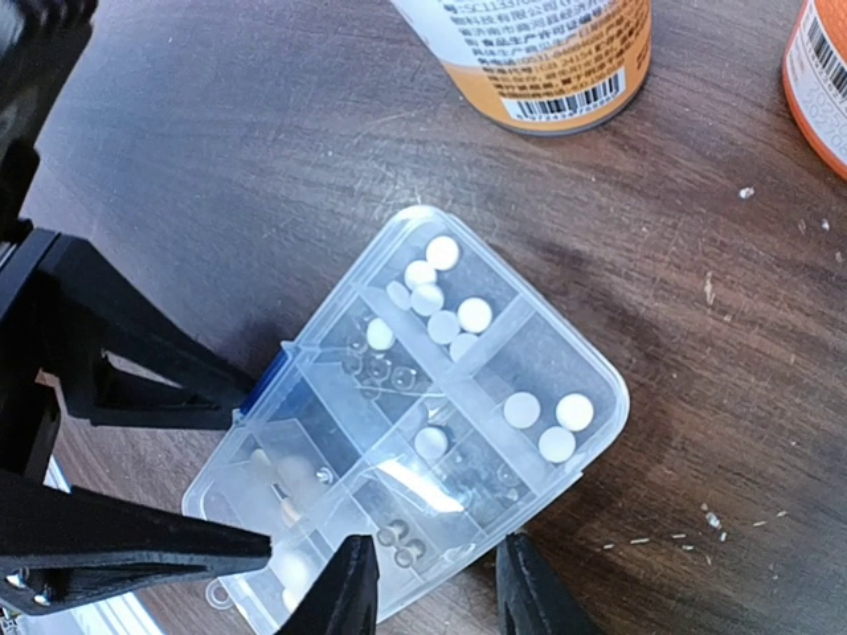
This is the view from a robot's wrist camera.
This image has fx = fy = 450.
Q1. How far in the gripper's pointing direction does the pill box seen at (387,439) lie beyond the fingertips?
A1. Approx. 2.5 cm.

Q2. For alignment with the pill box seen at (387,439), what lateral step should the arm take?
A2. From here, 1.2 cm to the left.

